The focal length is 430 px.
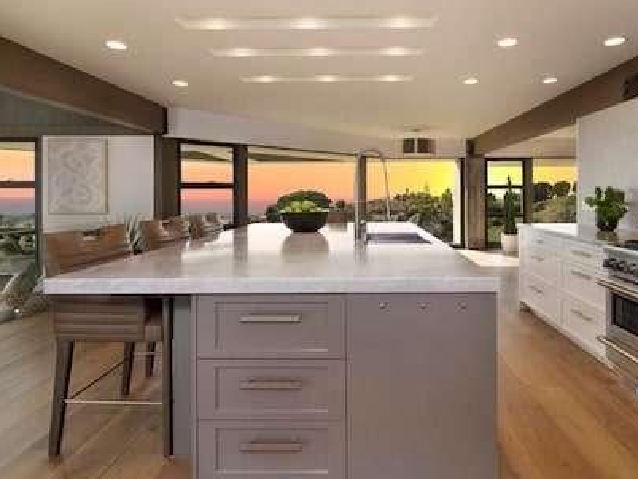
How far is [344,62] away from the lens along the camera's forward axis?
3.51 m

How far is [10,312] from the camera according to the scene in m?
4.61

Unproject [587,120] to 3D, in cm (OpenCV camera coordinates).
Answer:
(269, -119, 395)

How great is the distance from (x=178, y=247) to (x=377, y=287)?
1.37 m

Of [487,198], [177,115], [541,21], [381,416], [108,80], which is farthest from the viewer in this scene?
[487,198]

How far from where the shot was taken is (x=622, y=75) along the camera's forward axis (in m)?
3.32

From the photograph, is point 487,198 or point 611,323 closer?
point 611,323

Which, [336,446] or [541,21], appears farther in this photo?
[541,21]

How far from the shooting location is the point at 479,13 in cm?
244

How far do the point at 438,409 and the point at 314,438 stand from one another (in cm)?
46

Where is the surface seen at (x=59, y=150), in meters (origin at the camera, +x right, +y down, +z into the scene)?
(-3.36, -1.19, 5.80)

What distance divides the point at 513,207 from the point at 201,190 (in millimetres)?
6211

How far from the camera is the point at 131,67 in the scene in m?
3.80

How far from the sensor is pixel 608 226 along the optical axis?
327 cm

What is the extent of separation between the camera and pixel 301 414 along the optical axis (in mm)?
1615

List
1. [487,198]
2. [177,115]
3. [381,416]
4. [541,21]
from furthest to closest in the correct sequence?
[487,198] > [177,115] > [541,21] > [381,416]

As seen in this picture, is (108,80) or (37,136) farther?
(37,136)

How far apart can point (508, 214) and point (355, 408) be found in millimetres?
7936

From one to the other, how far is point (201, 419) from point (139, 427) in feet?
3.10

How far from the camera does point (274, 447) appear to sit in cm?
162

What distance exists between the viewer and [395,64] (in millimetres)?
3516

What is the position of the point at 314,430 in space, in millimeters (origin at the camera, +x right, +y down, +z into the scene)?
(-7, 688, 1617)

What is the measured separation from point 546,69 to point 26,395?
458 centimetres
